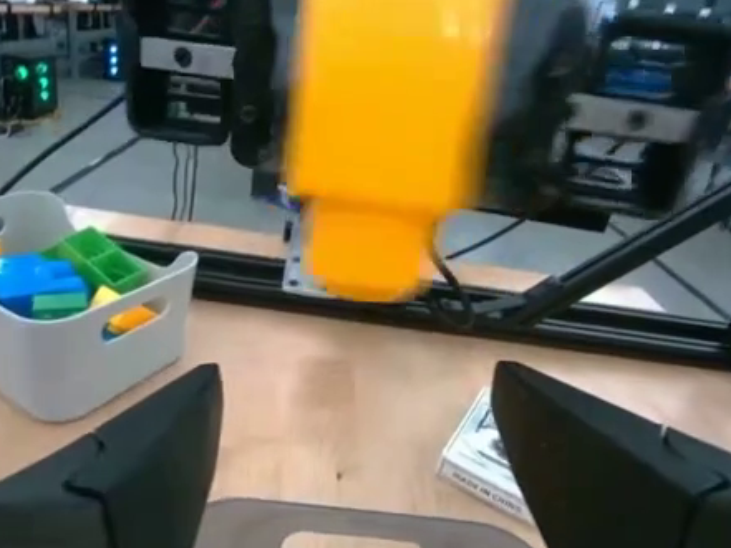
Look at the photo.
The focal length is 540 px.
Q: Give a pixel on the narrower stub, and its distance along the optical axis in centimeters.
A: (358, 257), 11 cm
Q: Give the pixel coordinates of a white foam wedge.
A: The camera can't see the white foam wedge from here.
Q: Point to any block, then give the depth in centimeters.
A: (392, 133), 10 cm
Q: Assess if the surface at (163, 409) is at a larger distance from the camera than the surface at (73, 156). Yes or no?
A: no
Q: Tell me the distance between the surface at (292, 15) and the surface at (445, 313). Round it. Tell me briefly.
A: ~38 cm
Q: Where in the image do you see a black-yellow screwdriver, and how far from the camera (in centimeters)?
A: I don't see any black-yellow screwdriver in this image.
